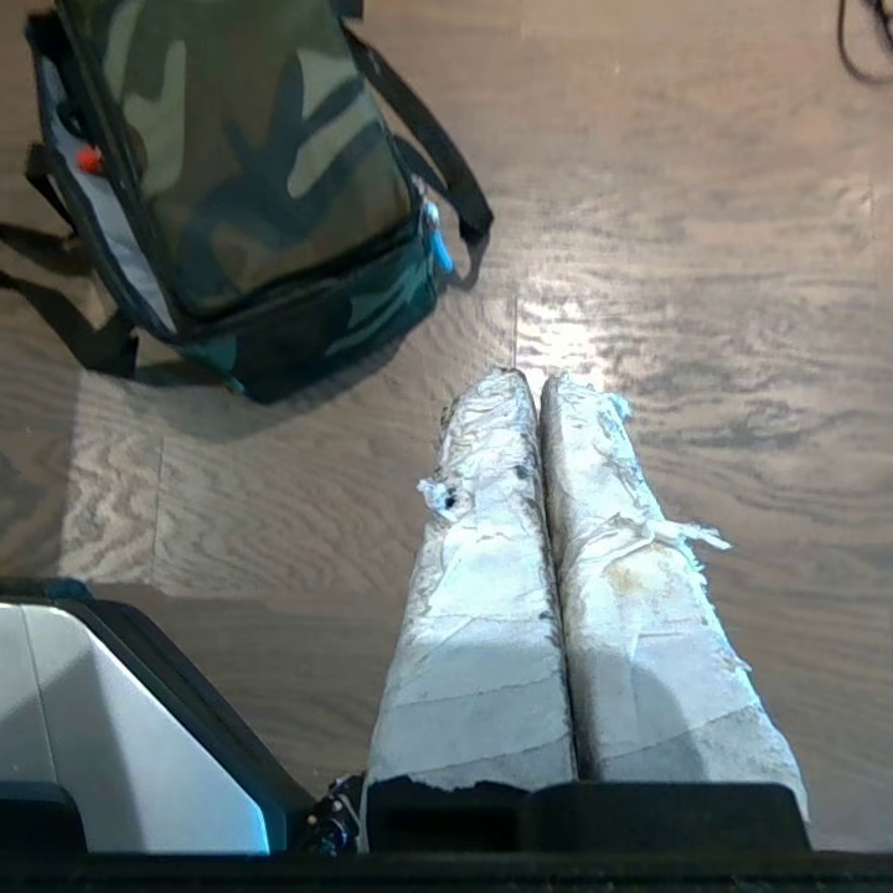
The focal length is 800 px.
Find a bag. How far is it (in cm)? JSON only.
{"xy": [222, 169], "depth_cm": 54.1}
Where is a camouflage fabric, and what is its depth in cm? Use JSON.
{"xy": [272, 181], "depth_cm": 54.0}
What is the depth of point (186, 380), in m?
0.692
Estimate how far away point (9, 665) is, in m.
0.408
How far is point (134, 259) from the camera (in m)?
0.551
